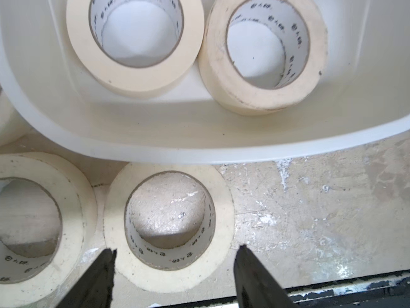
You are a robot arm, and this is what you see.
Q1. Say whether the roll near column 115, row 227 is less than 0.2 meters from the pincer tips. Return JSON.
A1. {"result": true}

